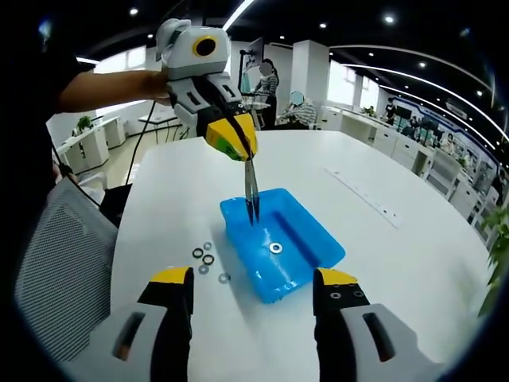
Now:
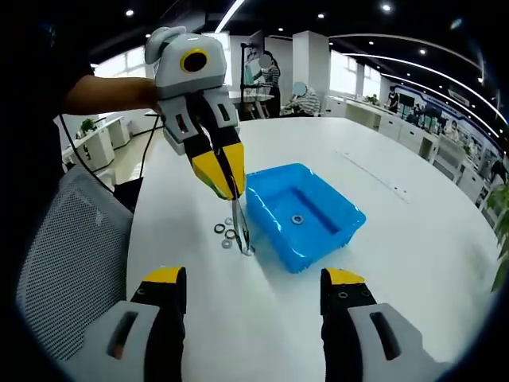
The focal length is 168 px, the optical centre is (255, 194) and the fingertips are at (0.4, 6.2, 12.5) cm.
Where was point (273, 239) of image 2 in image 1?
[249, 268]
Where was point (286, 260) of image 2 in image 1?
[259, 292]
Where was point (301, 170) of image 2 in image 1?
[284, 196]
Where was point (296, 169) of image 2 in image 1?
[278, 195]
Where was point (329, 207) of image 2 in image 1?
[310, 237]
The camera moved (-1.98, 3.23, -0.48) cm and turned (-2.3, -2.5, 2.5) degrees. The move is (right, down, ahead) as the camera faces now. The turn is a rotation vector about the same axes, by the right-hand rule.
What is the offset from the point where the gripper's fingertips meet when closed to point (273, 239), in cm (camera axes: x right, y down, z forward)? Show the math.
Same point in image 1: (249, 268)
Lens distortion: too large to triangulate
Estimated depth ≈ 21.1 cm
Right of the camera = (x − centre x) × depth / focal length = (273 − 255) × 21.1 / 168 = 2.3 cm
Down from the camera = (y − centre y) × depth / focal length = (239 − 194) × 21.1 / 168 = 5.7 cm
From the fingertips = (right, down, depth) − fingertips = (2.3, 5.7, 21.1) − (0.4, 6.2, 12.5) = (1.9, -0.5, 8.6) cm
Would the fingertips close on that exact spot? no
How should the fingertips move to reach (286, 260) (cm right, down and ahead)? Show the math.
Same point in image 1: (259, 292)
Lens distortion: too large to triangulate
Estimated depth ≈ 19.0 cm
Right of the camera ≈ 3.7 cm
Down from the camera ≈ 8.0 cm
From the fingertips = (right, down, depth) − fingertips = (3.7, 8.0, 19.0) − (0.4, 6.2, 12.5) = (3.3, 1.8, 6.5) cm
Would the fingertips close on that exact spot? no
